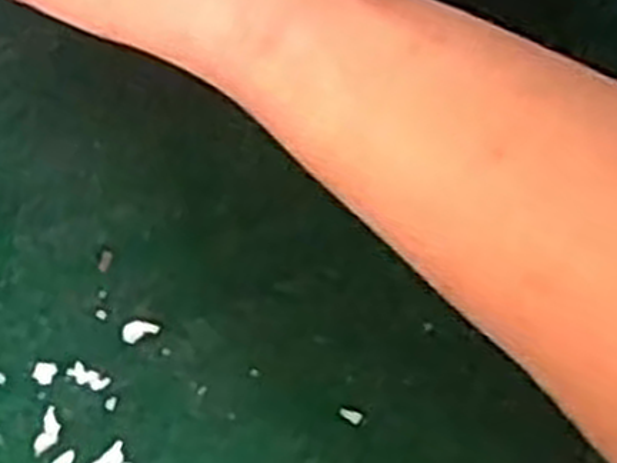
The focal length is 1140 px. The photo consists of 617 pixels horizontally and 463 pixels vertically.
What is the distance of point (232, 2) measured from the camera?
1.062 ft

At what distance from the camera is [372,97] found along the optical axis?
0.32 metres

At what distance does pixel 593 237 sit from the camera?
0.30 m

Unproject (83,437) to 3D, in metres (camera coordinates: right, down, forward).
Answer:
(-0.138, 0.128, 0.689)

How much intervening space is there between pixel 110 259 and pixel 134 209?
48 mm

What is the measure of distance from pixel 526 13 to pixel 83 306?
49.6cm

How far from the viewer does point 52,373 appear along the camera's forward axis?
28.23 inches

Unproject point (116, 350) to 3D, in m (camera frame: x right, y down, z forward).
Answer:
(-0.126, 0.078, 0.738)

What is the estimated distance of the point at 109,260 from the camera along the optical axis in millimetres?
782

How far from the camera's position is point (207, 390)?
730mm

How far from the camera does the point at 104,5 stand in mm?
337

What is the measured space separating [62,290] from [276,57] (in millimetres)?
474

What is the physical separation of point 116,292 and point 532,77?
1.601 ft

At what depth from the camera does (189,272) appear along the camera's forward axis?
786 mm

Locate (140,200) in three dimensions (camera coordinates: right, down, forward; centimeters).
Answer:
(-12.1, -2.2, 81.6)

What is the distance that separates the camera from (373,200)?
33.0cm
